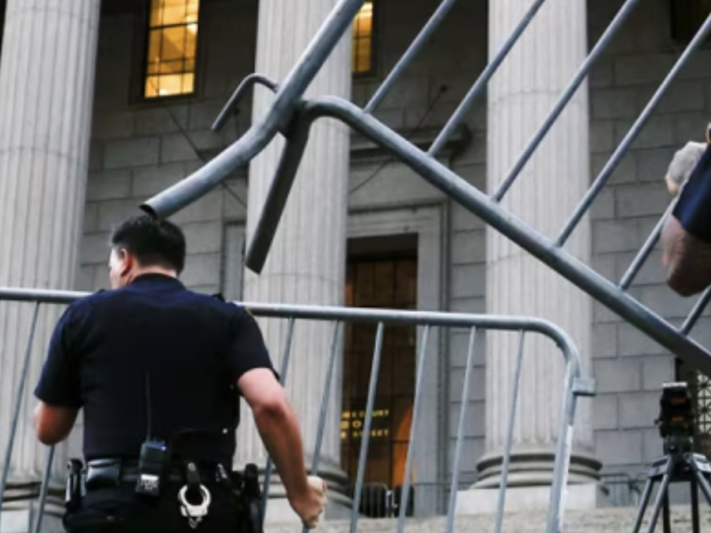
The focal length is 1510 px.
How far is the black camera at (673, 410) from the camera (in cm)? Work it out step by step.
Endpoints: (674, 381), (676, 437)
Actual size ≈ 19.6 cm
Apparent size = sqrt((676 - 674)^2 + (437 - 381)^2) = 56 px
Distance from the camera = focal length * actual size / apparent size = 1510 * 19.6 / 56 = 528.5 cm
